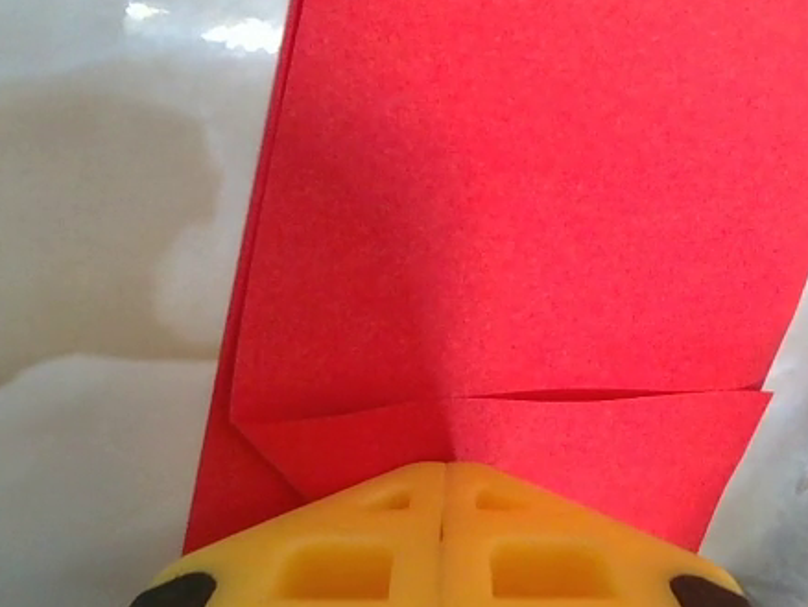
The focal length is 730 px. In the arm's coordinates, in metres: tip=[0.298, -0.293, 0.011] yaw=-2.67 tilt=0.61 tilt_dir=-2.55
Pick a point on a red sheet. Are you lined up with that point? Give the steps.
Red sheet: at (602, 19)
Spot straight below the gripper: (441, 497)
Error right in the picture ≈ 0.023 m
Error up in the picture ≈ 0.058 m
Picture right, in the arm's axes = (cos(yaw), sin(yaw)) = (cos(-2.67), sin(-2.67)) = (-0.891, -0.454)
Picture up, in the arm's axes = (-sin(yaw), cos(yaw)) = (0.454, -0.891)
Move = error right × picture right + error up × picture up = 0.023 × (-0.891, -0.454) + 0.058 × (0.454, -0.891) = (0.006, -0.062) m
New position = tip + move = (0.298, -0.293) + (0.006, -0.062) = (0.304, -0.355) m
Distance to move = √(0.006² + (-0.062)²) = 0.062 m
Lined up (within 0.02 m)? 0.062 ≥ 0.02, so no
